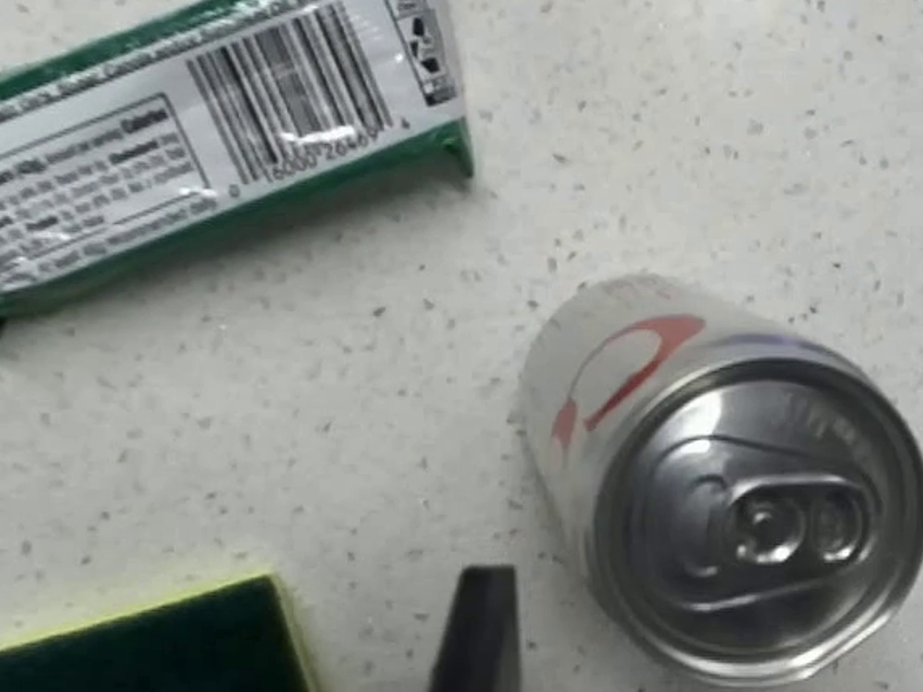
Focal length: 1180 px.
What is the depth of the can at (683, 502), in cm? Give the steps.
Actual span ≈ 5.1 cm
Endpoints: (594, 592), (835, 352)
Apparent span = √((835 - 594)² + (592 - 352)²) = 340 px
Distance = focal length · actual span / apparent span = 1180 · 5.1 / 340 = 17.7 cm
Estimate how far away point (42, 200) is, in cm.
23.2
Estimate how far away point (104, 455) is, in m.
0.264
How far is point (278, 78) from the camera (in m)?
0.234
